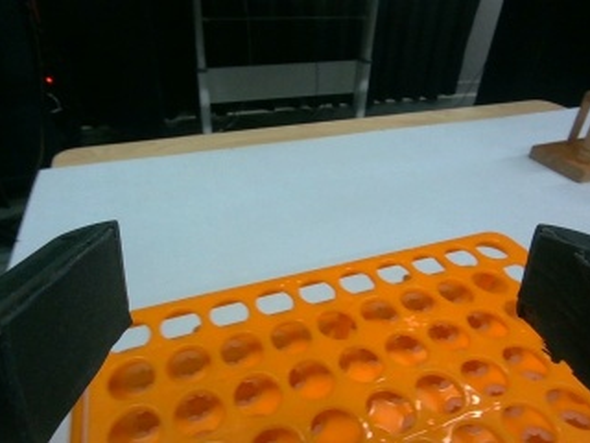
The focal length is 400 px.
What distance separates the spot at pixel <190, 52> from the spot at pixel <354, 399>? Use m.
Approximately 2.189 metres

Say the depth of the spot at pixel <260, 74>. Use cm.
Approximately 179.4 centimetres

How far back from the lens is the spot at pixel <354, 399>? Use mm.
Approximately 158 millimetres

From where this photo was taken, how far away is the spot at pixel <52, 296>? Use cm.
Approximately 6.4 centimetres

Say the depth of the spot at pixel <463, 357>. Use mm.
Approximately 176 millimetres

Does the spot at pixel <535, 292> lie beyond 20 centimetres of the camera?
No

